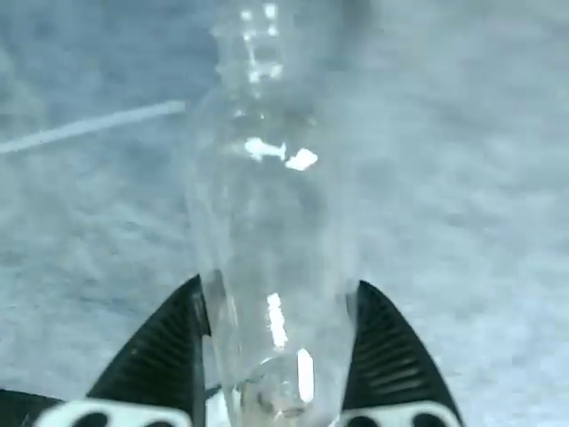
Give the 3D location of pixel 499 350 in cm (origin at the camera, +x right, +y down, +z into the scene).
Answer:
(8.3, 5.6, 16.4)

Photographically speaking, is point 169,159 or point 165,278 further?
point 165,278

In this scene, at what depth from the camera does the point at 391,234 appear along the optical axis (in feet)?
0.43

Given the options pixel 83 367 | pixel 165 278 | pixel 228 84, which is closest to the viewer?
pixel 228 84

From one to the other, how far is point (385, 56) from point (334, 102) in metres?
0.02

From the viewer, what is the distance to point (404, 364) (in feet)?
0.29

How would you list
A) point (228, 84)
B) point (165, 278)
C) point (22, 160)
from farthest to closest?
1. point (165, 278)
2. point (22, 160)
3. point (228, 84)

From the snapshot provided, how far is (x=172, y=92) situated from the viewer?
0.358ft

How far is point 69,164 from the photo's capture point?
0.408 ft

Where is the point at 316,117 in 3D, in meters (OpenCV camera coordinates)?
(0.005, -0.026, 0.107)

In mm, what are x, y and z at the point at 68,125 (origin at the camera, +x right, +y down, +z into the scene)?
(-66, -26, 117)

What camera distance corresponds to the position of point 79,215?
13.6 centimetres

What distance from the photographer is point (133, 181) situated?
12.7cm

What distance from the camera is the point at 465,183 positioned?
12.0 cm

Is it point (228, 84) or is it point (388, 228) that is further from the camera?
point (388, 228)

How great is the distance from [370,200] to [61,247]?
0.11 metres

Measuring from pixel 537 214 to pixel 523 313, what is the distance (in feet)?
0.15

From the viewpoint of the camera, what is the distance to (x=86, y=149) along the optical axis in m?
0.12

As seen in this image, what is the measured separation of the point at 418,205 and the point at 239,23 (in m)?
0.07

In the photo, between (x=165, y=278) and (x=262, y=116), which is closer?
(x=262, y=116)

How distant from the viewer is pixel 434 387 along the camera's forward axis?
81 mm

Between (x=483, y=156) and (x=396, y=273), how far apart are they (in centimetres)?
5.1

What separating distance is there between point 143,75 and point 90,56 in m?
0.01
